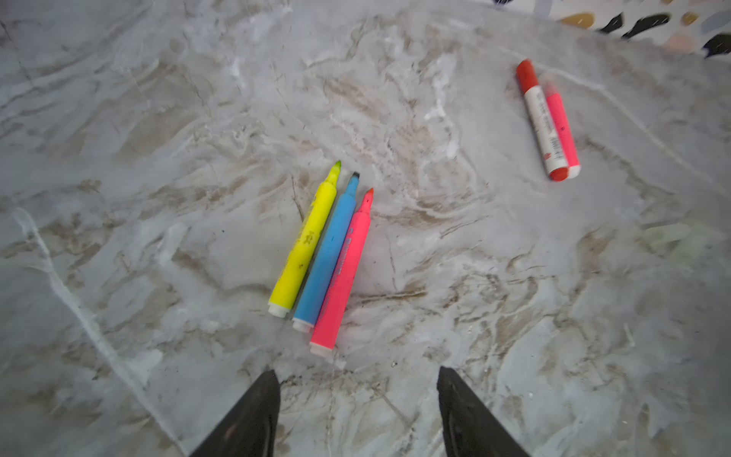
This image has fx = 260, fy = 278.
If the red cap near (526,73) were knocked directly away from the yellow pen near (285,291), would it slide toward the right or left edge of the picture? right
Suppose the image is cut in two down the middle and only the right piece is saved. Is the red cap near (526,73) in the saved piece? yes
